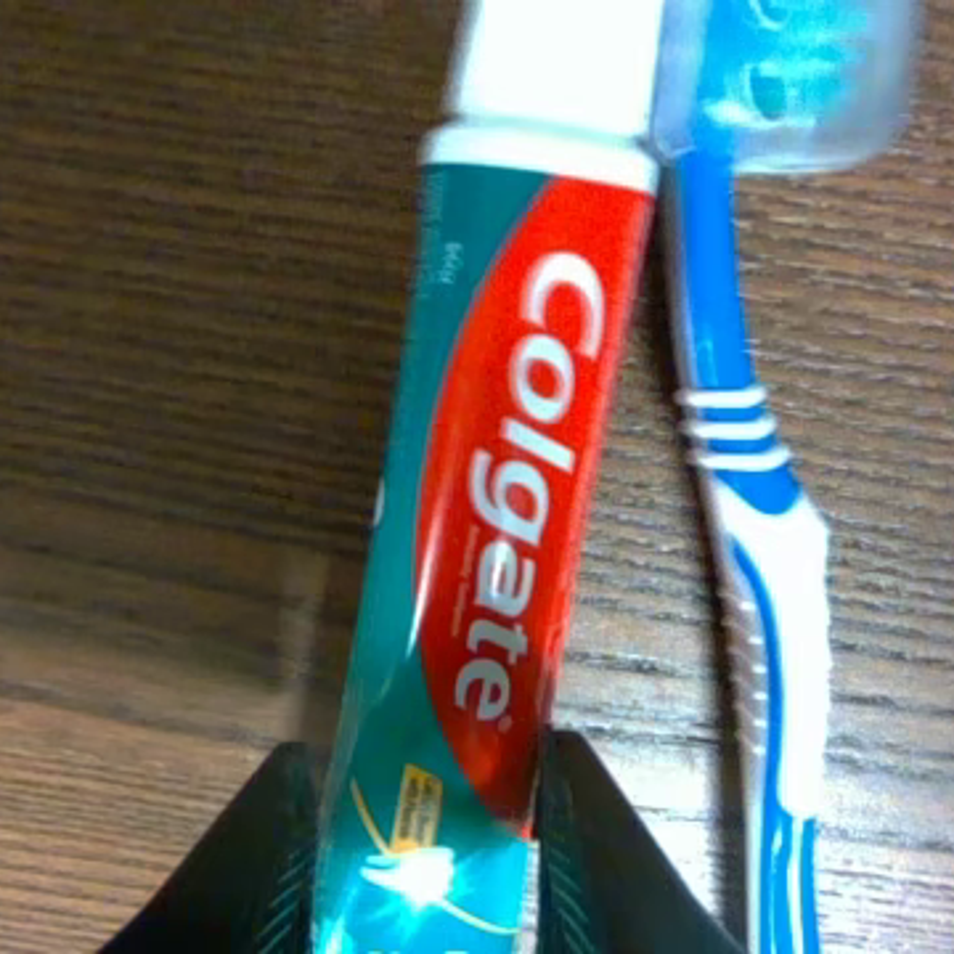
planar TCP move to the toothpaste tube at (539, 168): right 1.4 centimeters / up 6.4 centimeters
